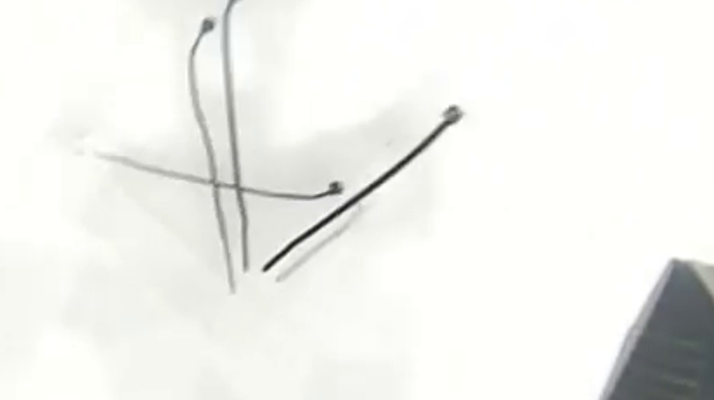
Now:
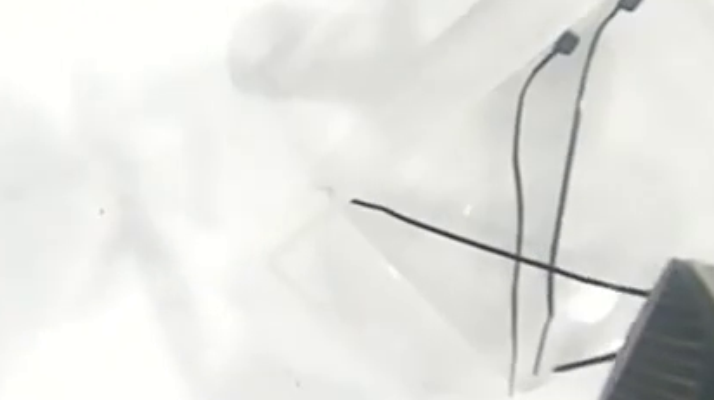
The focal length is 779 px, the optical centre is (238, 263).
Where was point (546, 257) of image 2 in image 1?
[243, 193]
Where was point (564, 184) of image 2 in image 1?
[241, 137]
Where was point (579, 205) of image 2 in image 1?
[255, 151]
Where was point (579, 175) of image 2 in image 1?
[250, 129]
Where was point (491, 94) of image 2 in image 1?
[181, 79]
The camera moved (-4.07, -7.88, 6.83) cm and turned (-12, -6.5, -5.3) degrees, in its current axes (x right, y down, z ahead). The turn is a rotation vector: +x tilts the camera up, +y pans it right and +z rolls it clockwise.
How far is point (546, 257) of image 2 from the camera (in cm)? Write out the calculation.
In image 1: (243, 193)
Lens distortion: small
With the camera's turn undone = (243, 193) rotated by (12, 6.5, 5.3) degrees = (349, 27)
Shift in y = 27 - 257 = -230 px
Pixels from centre = 27 - 263 = -236 px
Depth = (focal length * move down - pixels from centre * move ahead) / shift = (779 * (-7.88) - (-236) * 6.83) / (-230) = (-6138.52 - (-1611.88)) / (-230) = -4526.64 / (-230) = 19.7 cm
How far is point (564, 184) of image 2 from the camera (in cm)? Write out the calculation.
In image 1: (241, 137)
Lens distortion: small
With the camera's turn undone = (241, 137) rotated by (12, 6.5, 5.3) degrees = (353, -36)
Shift in y = -36 - 184 = -220 px
Pixels from centre = -36 - 263 = -299 px
Depth = (focal length * move down - pixels from centre * move ahead) / shift = (779 * (-7.88) - (-299) * 6.83) / (-220) = (-6138.52 - (-2042.17)) / (-220) = -4096.35 / (-220) = 18.6 cm
